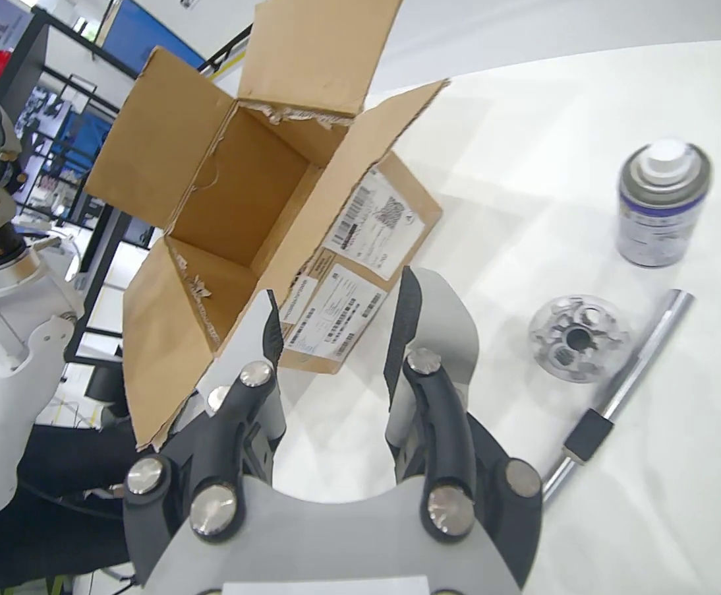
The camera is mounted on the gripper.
Input: Taking depth into account, what's the distance between the spray can at <660, 203> and point <490, 225>, in cm?
Output: 16.4 cm
Input: Give me the depth of the metal disc at <576, 340>. Report lengths in cm.
Output: 21.3 cm
Input: Verify: the spray can at <660, 203> has smaller depth from the camera than point <372, 203>.
Output: yes
Input: Distance of the metal rod at <634, 379> from the lens, in cm?
Output: 22.6 cm
